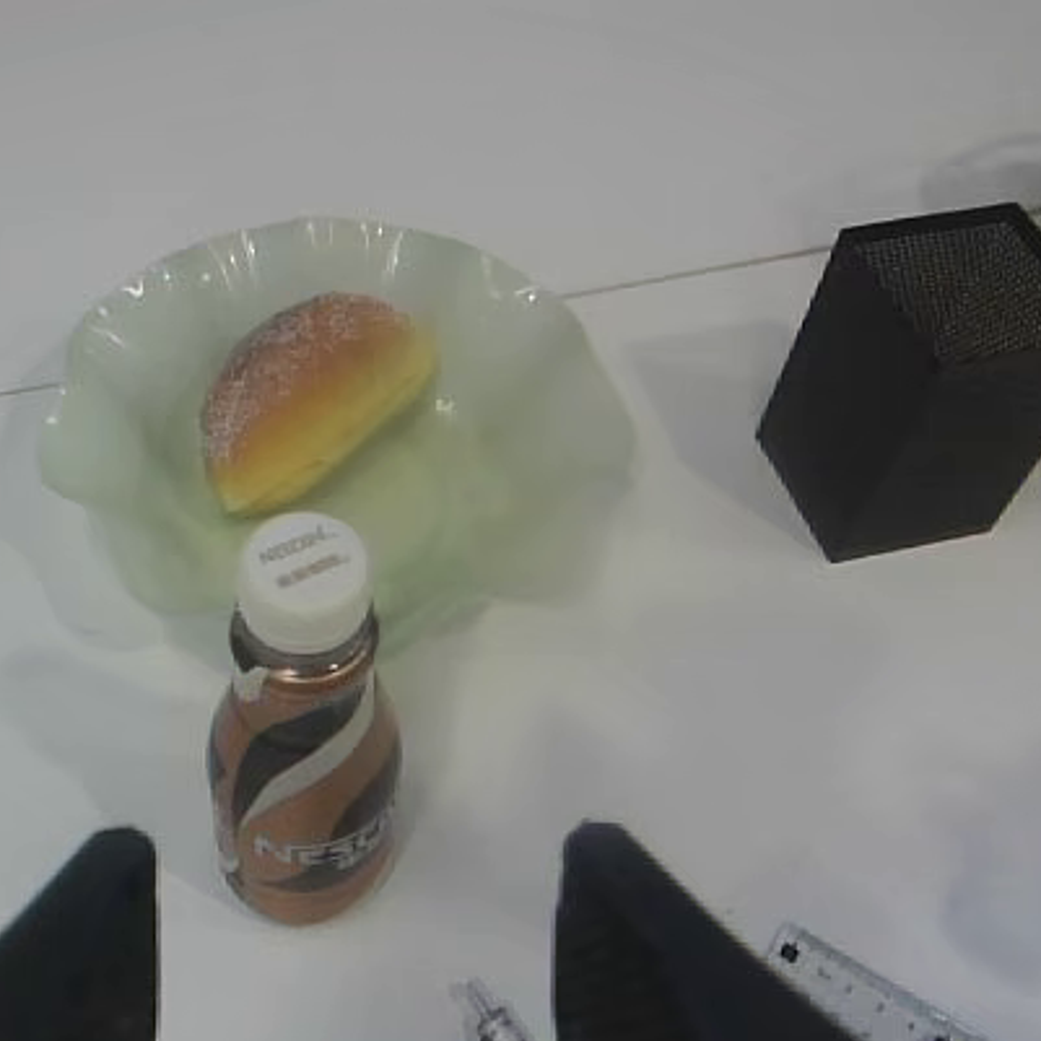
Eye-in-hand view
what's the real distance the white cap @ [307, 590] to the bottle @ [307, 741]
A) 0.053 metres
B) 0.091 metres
A
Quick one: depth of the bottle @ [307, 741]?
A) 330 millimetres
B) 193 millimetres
A
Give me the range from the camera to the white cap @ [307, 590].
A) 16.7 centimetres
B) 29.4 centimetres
B
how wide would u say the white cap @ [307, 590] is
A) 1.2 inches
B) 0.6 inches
A
